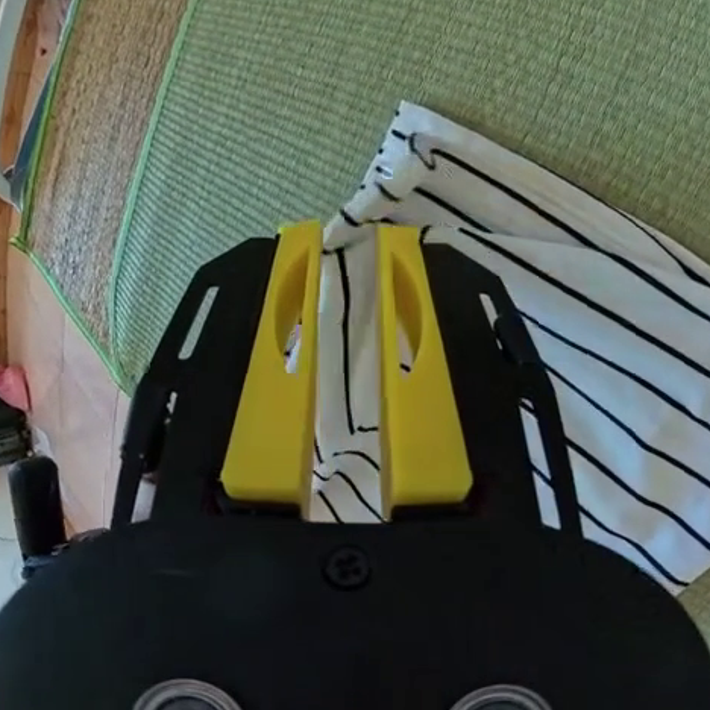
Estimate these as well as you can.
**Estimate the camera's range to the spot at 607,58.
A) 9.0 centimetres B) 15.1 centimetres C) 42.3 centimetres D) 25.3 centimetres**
B

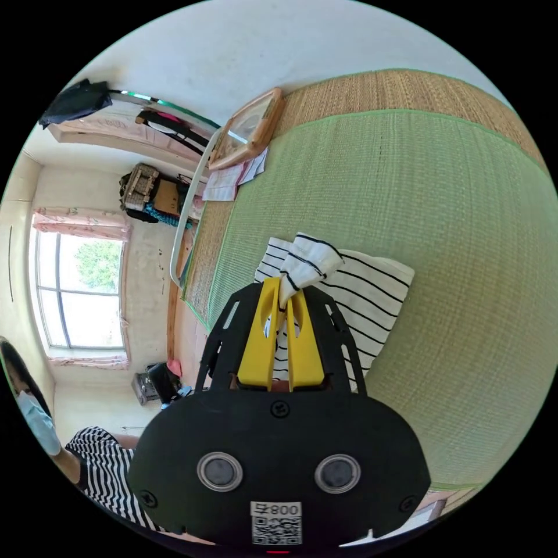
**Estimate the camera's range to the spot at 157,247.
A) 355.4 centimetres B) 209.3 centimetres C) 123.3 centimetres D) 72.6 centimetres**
B

